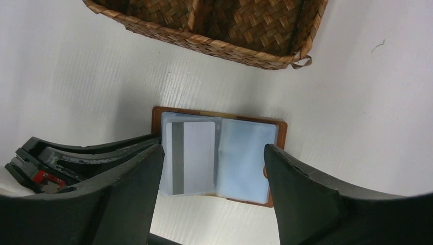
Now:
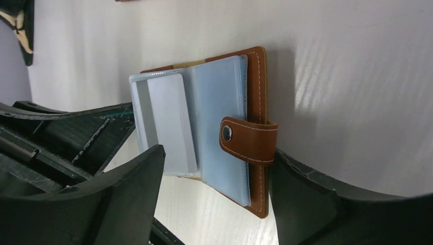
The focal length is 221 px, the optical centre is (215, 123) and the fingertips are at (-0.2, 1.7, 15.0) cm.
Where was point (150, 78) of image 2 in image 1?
[186, 121]
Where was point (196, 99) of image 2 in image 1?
[227, 141]
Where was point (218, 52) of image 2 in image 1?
[237, 111]
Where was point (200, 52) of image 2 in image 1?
[223, 108]
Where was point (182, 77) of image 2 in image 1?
[215, 124]
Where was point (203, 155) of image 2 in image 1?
[222, 177]
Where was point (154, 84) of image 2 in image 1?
[190, 127]
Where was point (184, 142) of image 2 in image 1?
[207, 170]
